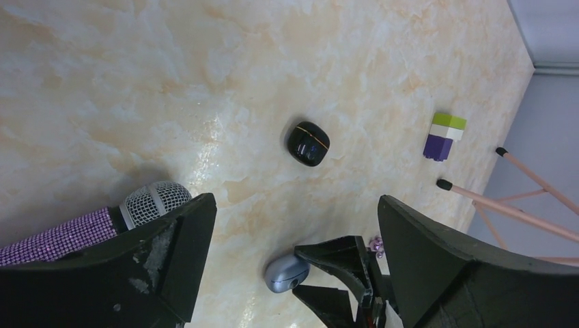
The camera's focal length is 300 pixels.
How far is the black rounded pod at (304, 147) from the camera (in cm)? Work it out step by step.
True size ≈ 4.4 cm
Opposite edges: (297, 160), (318, 127)
Size in pixels = √((318 - 297)² + (160 - 127)²) = 39 px
Distance from the camera = focal length · true size / size in pixels = 300 · 4.4 / 39 = 33.8 cm
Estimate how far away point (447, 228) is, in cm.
9.9
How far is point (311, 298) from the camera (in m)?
0.387
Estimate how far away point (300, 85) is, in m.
0.323
